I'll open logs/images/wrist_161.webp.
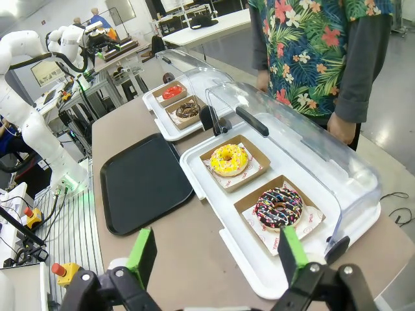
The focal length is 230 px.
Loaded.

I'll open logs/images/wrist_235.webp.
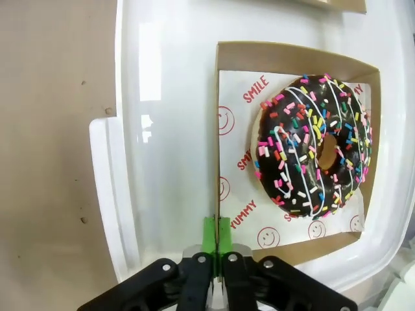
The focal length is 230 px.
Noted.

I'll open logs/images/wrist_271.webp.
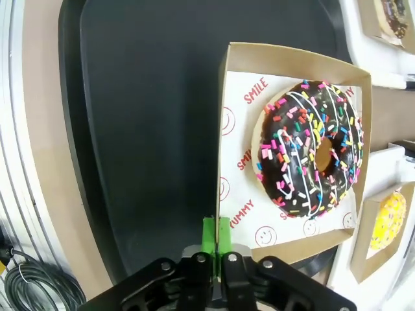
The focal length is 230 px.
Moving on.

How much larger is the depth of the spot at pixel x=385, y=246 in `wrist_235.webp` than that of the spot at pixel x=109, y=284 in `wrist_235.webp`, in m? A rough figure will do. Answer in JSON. {"answer_m": 0.04}
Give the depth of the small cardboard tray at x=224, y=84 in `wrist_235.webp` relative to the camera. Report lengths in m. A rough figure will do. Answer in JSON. {"answer_m": 0.14}
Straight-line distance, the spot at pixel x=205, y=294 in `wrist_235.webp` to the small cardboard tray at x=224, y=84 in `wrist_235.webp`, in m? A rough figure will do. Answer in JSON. {"answer_m": 0.11}
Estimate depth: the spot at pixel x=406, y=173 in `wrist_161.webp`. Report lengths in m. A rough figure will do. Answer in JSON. {"answer_m": 1.15}
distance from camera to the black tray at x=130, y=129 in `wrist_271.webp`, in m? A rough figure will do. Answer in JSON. {"answer_m": 0.17}
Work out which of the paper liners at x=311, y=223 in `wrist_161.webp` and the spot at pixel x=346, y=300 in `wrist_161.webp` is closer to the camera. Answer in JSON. {"answer": "spot at pixel x=346, y=300 in `wrist_161.webp`"}
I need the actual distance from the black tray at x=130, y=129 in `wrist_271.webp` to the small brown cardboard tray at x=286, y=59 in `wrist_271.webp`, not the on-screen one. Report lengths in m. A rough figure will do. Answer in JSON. {"answer_m": 0.12}
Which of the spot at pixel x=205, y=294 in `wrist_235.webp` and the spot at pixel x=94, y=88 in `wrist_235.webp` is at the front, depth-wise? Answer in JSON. {"answer": "spot at pixel x=205, y=294 in `wrist_235.webp`"}
